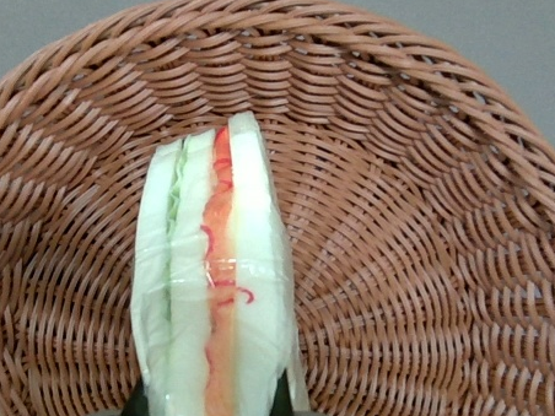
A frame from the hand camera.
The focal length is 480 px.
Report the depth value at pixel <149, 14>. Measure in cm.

About 17.7 cm.

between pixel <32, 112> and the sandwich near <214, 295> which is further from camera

Pixel <32, 112> is more distant.

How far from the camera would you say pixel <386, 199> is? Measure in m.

It's 0.226 m away.

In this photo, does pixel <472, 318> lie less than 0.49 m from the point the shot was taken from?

Yes

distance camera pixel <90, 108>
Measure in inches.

I'd estimate 7.6 in.

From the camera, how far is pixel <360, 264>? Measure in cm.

22.7 cm or so.

